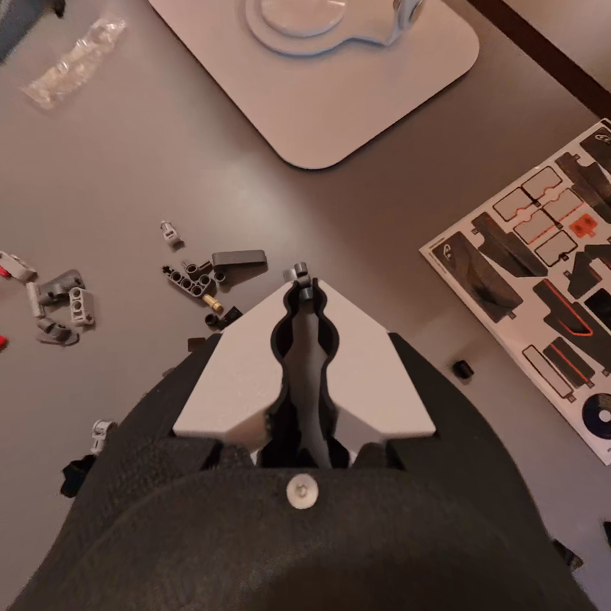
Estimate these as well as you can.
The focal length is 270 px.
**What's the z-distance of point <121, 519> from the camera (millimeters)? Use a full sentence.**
The range from the camera to point <121, 519> is 45 millimeters.

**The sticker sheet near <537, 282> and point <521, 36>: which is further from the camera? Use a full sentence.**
Ranking the sticker sheet near <537, 282> and point <521, 36> by depth, the farther comes out as point <521, 36>.

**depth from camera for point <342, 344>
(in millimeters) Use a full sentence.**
The camera sees point <342, 344> at a depth of 90 millimeters.

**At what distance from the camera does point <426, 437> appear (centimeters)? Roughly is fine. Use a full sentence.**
Measured from the camera, point <426, 437> is 6 centimeters away.

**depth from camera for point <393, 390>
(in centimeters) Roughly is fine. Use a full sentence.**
The depth of point <393, 390> is 7 centimeters.

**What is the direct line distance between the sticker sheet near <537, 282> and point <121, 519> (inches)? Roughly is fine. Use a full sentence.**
In the real scene, the sticker sheet near <537, 282> and point <121, 519> are separated by 8 inches, point to point.

